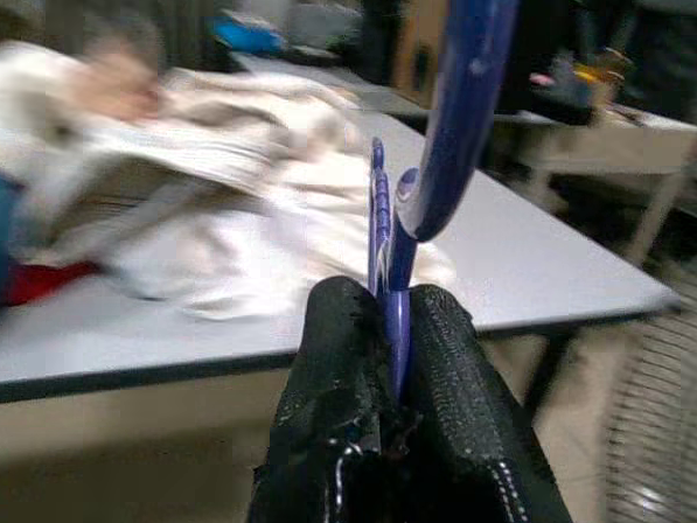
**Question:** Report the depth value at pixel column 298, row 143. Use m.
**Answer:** 0.416

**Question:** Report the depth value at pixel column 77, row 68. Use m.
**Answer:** 0.384

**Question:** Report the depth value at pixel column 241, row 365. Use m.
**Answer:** 0.275

